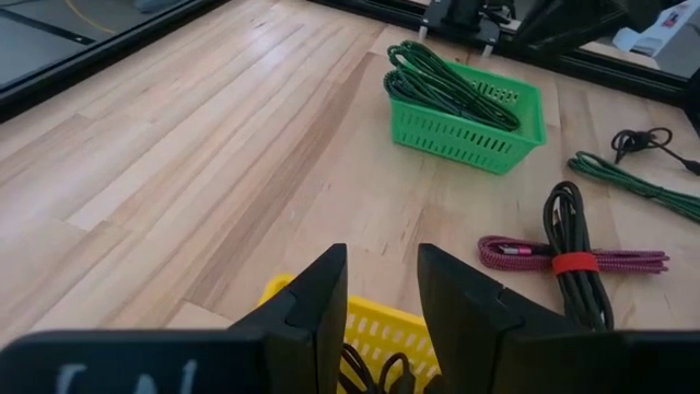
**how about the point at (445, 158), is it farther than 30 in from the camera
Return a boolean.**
False

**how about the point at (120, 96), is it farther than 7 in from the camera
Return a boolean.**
True

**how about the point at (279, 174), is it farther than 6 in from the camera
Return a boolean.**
True

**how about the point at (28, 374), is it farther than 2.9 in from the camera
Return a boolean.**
False

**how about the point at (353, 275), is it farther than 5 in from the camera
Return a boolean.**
True

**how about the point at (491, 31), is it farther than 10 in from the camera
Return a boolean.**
True

